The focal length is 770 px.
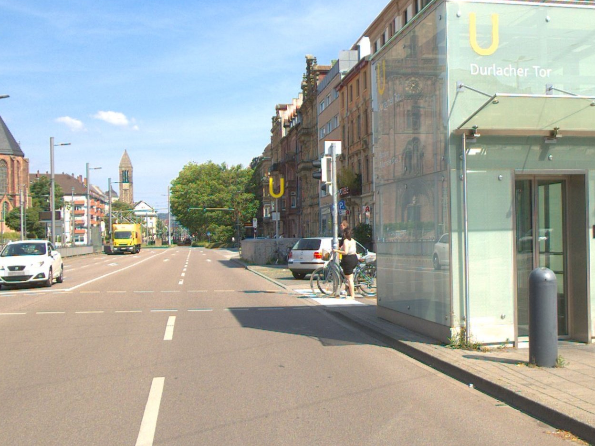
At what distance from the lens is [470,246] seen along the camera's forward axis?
9.27 m

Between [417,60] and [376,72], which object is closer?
[417,60]

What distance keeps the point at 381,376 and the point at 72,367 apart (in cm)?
364

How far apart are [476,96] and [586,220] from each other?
2157 millimetres

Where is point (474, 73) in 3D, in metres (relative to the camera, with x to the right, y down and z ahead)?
(2.21, -1.78, 9.51)

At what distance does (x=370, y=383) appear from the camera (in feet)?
25.4

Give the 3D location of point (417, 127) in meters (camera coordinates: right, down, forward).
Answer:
(1.67, -1.27, 10.64)

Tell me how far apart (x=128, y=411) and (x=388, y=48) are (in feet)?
23.6

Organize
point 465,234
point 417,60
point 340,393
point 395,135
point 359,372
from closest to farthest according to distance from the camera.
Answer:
1. point 340,393
2. point 359,372
3. point 465,234
4. point 417,60
5. point 395,135

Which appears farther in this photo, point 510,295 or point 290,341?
point 290,341

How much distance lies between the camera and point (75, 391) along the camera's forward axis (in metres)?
7.72

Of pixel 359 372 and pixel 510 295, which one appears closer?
pixel 359 372

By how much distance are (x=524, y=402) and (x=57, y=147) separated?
57.3 metres

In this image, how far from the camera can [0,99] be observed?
40127 mm

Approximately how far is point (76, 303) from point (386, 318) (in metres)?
8.14

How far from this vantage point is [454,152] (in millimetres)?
9476

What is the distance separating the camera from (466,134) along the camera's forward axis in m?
9.32

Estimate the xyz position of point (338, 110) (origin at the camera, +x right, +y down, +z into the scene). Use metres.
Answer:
(4.09, -10.57, 76.17)

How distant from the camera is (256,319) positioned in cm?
1363

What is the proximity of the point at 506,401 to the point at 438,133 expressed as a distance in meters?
3.92

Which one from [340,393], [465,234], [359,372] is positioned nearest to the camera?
[340,393]

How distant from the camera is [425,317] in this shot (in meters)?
10.5

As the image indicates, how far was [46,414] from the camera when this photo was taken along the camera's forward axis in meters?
6.69
